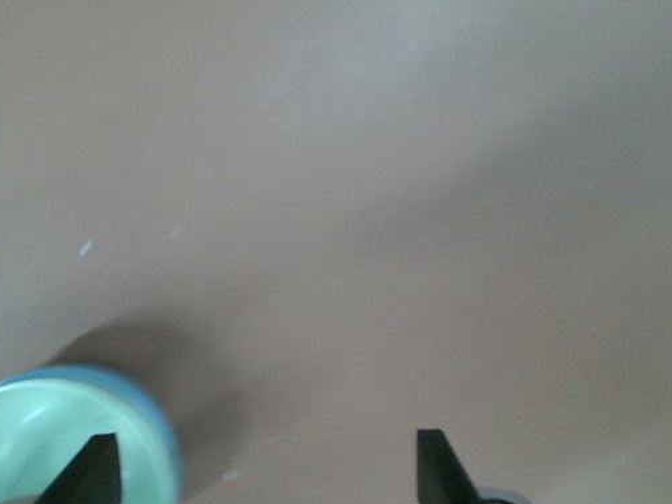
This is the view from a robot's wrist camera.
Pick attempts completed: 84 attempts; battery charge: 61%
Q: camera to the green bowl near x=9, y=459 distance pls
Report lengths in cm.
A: 28.9 centimetres.
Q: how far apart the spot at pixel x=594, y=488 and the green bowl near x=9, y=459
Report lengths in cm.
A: 39.6 centimetres.
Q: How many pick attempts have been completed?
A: 84 pick attempts have been completed.
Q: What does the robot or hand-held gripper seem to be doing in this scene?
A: It seems to be moving over a plain surface close to a rounded container, perhaps to handle it.
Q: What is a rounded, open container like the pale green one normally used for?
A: It is normally used for holding food, drink or small items.
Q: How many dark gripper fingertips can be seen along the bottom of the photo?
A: Two dark gripper fingertips can be seen.
